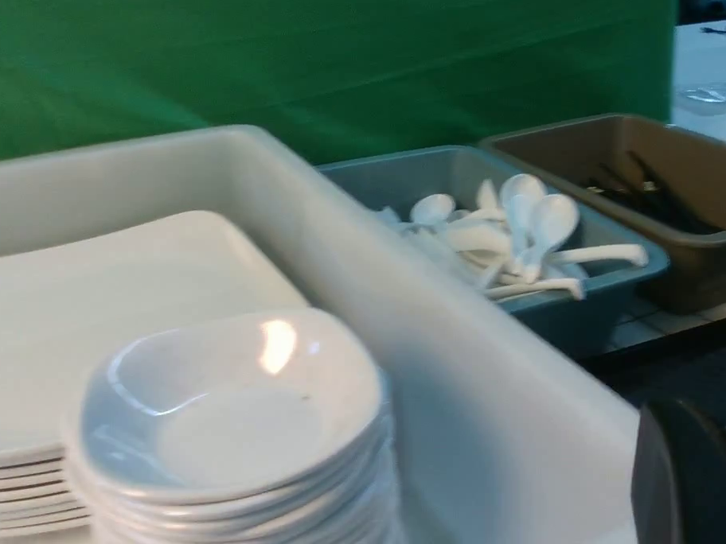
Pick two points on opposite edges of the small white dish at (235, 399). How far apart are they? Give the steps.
Physical size ~ 12.4 cm
Opposite edges: (67, 446), (378, 374)
Apparent size = sqrt((378 - 67)**2 + (446 - 374)**2) = 319 px
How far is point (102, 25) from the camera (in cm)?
53.5
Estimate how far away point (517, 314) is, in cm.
46.4
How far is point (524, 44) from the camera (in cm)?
73.6
